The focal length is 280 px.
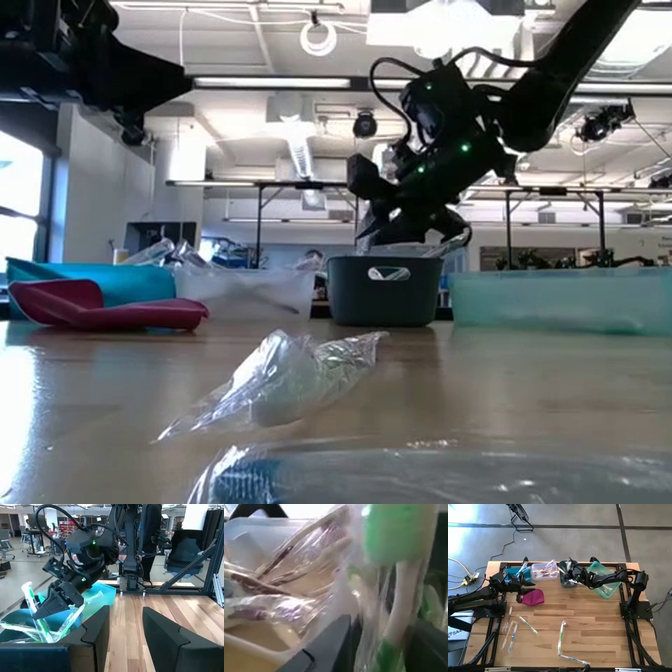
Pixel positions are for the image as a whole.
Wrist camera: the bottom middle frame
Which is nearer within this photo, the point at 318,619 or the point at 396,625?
the point at 396,625

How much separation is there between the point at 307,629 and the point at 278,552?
0.360ft

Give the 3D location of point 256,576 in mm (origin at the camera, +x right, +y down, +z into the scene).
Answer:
(-73, -11, 265)

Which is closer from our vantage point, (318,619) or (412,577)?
(412,577)

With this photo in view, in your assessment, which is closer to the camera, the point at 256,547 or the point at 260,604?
the point at 260,604

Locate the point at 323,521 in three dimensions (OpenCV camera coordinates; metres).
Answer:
(-0.011, -0.056, 0.237)

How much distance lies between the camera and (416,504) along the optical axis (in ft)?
0.243

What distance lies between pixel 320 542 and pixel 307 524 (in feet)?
0.087

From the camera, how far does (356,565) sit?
7.31 inches

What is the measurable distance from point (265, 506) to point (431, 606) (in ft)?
1.038

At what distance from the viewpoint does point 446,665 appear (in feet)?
0.216

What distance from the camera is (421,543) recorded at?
0.260 feet

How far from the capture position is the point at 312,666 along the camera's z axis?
0.216 ft

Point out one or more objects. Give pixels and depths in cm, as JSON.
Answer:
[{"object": "wrapped green toothbrush", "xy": [400, 506], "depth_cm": 7.5}]

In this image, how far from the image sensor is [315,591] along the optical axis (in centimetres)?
24.4

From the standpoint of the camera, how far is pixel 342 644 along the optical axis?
0.254 feet

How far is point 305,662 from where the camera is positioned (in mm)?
68

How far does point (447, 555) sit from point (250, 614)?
157 mm
